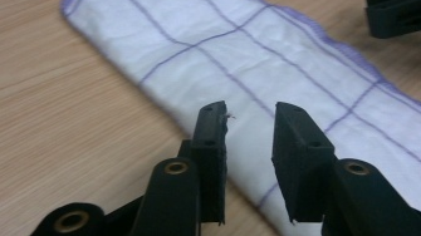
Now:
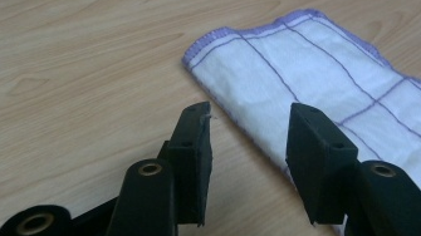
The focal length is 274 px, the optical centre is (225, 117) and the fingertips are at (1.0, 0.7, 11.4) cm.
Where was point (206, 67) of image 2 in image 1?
[79, 13]
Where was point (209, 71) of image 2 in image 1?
[82, 16]
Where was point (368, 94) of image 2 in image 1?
[233, 23]
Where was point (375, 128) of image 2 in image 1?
[226, 46]
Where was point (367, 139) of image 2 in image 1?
[215, 55]
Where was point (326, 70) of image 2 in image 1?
[193, 6]
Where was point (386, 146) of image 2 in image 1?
[231, 57]
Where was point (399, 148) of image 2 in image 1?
[244, 59]
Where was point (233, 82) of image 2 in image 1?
[100, 21]
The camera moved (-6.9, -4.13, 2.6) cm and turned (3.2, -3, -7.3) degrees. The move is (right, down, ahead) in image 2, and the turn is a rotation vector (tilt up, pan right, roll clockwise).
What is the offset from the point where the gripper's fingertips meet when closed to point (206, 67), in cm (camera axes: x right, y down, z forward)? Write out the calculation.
Same point in image 1: (79, 13)
Lens distortion: small
Corrected for the turn = (79, 13) rotated by (-3.2, 3, 7.3) degrees = (112, 17)
Parallax in x = 112 - 206 = -94 px
Pixels from centre = 112 - 225 = -113 px
Depth = (focal length × move right - pixels from centre × move ahead) / parallax = (274 × (-6.9) - (-113) × 2.6) / (-94) = (-1890.6 - (-293.8)) / (-94) = -1596.8 / (-94) = 17.0 cm
Right of the camera = (x - centre x) × depth / focal length = (206 - 225) × 17.0 / 274 = -1.2 cm
Down from the camera = (y - centre y) × depth / focal length = (67 - 117) × 17.0 / 274 = -3.1 cm
From the fingertips = (right, down, depth) - fingertips = (-1.2, -3.1, 17.0) - (1.0, 0.7, 11.4) = (-2.2, -3.8, 5.6) cm
Between the fingers? no
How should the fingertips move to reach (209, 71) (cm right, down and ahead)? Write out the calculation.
Same point in image 1: (82, 16)
Lens distortion: small
Corrected for the turn = (82, 16) rotated by (-3.2, 3, 7.3) degrees = (115, 20)
Parallax in x = 115 - 209 = -94 px
Pixels from centre = 115 - 225 = -110 px
Depth = (focal length × move right - pixels from centre × move ahead) / parallax = (274 × (-6.9) - (-110) × 2.6) / (-94) = (-1890.6 - (-286)) / (-94) = -1604.6 / (-94) = 17.1 cm
Right of the camera = (x - centre x) × depth / focal length = (209 - 225) × 17.1 / 274 = -1.0 cm
Down from the camera = (y - centre y) × depth / focal length = (71 - 117) × 17.1 / 274 = -2.9 cm
From the fingertips = (right, down, depth) - fingertips = (-1.0, -2.9, 17.1) - (1.0, 0.7, 11.4) = (-2.0, -3.6, 5.7) cm
Between the fingers? no
